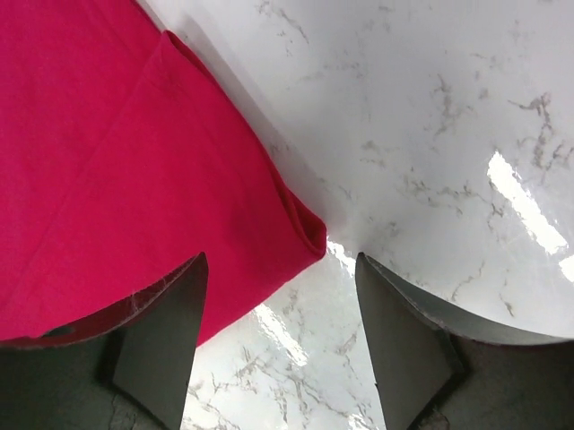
1. Determine whether the spot at pixel (549,348) is positioned at a distance of less than 10 cm from the camera. Return JSON.
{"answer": true}
2. distance camera the spot at pixel (201,116)
I need it in centimeters. Return JSON.
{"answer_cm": 15.2}
3. Depth check: which is nearer the camera, the spot at pixel (149,403) or the spot at pixel (401,106)? Return JSON.
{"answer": "spot at pixel (149,403)"}
